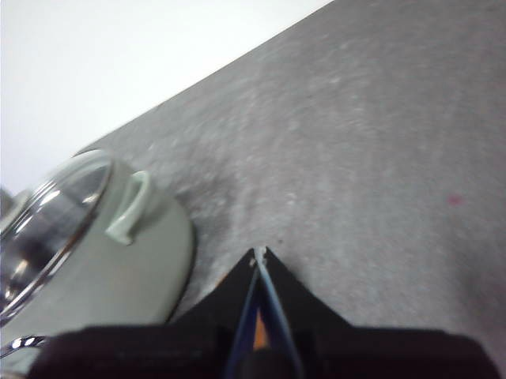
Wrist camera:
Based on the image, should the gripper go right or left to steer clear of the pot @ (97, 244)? right
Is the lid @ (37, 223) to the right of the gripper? no
